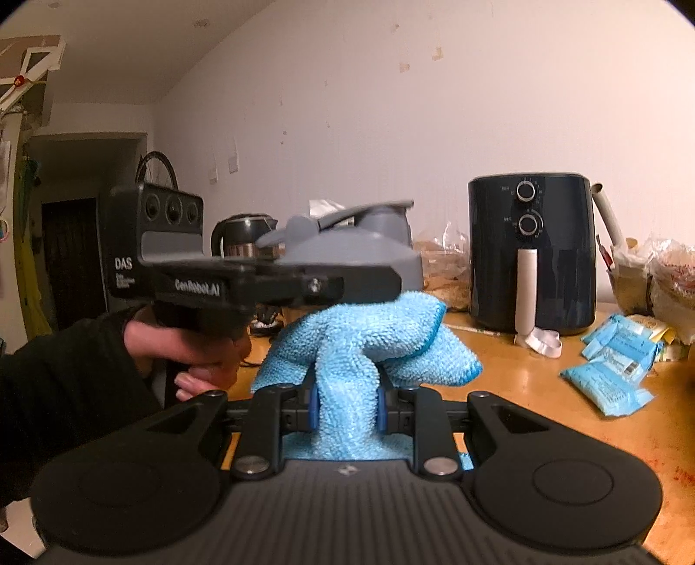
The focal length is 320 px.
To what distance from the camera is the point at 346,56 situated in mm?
1080

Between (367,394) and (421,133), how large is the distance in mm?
1086

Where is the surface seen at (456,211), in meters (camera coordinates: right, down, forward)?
(0.360, -0.264, 0.975)

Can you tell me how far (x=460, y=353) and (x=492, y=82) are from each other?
1059 mm

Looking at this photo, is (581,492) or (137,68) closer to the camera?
(581,492)

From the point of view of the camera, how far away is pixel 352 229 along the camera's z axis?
181 millimetres

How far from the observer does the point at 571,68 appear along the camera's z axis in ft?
2.017

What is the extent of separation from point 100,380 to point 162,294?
108mm

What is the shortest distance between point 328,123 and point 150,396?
1.273m

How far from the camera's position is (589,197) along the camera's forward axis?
43.3 centimetres

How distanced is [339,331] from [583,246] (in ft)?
1.759

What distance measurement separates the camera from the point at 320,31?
1.119 meters

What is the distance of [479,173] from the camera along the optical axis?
900 mm

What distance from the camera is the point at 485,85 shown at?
0.809 metres

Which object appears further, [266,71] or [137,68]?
[137,68]

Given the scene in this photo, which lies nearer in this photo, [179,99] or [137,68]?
[137,68]

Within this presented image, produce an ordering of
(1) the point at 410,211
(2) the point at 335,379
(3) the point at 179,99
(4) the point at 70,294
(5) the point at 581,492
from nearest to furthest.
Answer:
(5) the point at 581,492 < (2) the point at 335,379 < (1) the point at 410,211 < (3) the point at 179,99 < (4) the point at 70,294

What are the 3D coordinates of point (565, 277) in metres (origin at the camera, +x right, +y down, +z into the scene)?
(0.373, -0.027, 0.455)

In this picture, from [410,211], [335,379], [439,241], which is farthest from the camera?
[410,211]

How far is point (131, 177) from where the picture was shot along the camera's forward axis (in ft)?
8.172

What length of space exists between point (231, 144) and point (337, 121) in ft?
2.507

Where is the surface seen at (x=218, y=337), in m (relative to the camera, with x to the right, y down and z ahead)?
(-0.084, 0.030, 0.202)

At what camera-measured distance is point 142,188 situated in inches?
6.44
